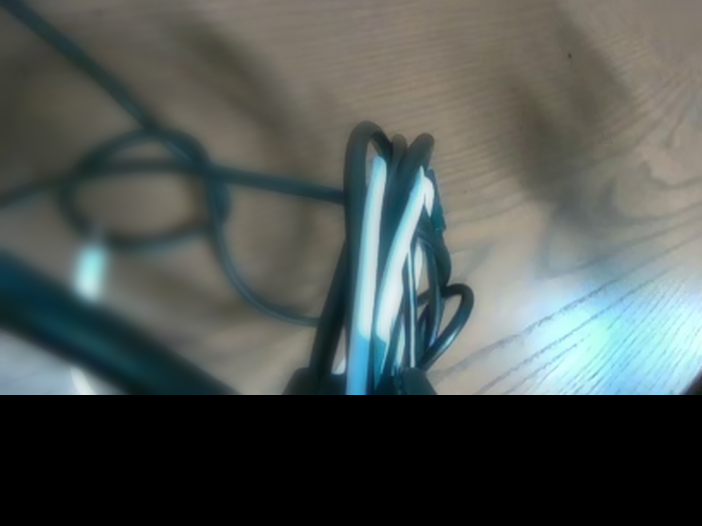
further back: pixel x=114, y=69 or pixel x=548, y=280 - Pixel x=548, y=280.
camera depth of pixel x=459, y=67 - 353 millimeters.
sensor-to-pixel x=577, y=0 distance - 442 millimeters.
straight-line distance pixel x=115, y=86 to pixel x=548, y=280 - 295 millimeters.
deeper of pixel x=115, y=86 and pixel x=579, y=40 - Pixel x=579, y=40.
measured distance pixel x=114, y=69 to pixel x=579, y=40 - 352 millimeters.
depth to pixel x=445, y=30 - 349 millimeters.
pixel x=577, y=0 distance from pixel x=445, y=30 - 161 millimeters.
